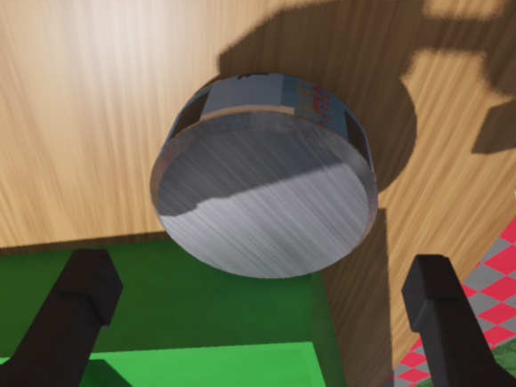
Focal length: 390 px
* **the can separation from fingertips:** 3 centimetres
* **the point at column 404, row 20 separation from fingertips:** 9 centimetres
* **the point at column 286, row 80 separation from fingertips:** 7 centimetres
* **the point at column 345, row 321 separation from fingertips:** 15 centimetres
